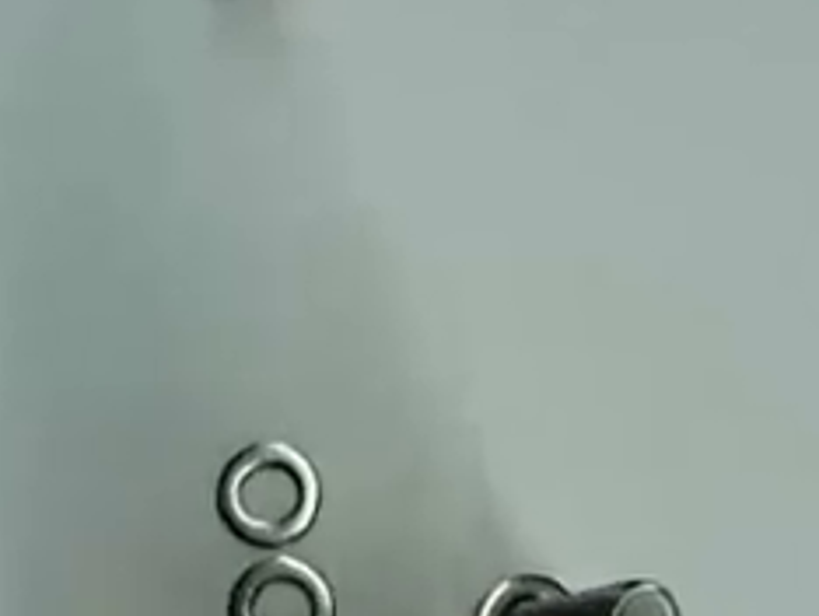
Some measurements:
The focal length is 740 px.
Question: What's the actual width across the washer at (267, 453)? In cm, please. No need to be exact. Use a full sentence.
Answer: The washer at (267, 453) measures 2 cm across.

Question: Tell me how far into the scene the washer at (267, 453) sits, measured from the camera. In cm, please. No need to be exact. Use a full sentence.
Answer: The estimated depth of the washer at (267, 453) from the camera is 14 cm.

